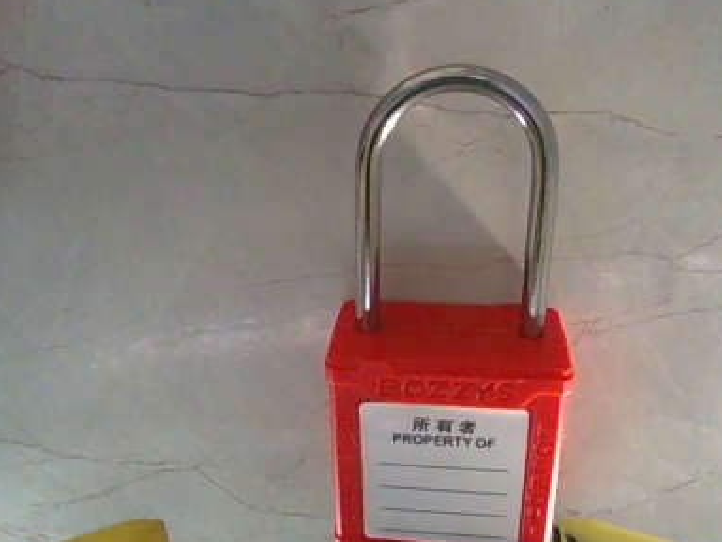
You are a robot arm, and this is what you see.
Prompt: Need to know if the spot at pixel (23, 541) is further from the camera than the spot at pixel (707, 123).
A) No
B) Yes
Response: B

Prompt: the red padlock near (446, 450) further than 80 mm from cam
A) No
B) Yes
Response: B

Prompt: For this image, determine the depth of the spot at pixel (450, 493).
A) 300 mm
B) 463 mm
C) 126 mm
D) 194 mm
Response: C

Prompt: Next, the distance between the spot at pixel (23, 541) and the red padlock near (446, 450).
A) 196 mm
B) 113 mm
C) 592 mm
D) 341 mm
Response: B

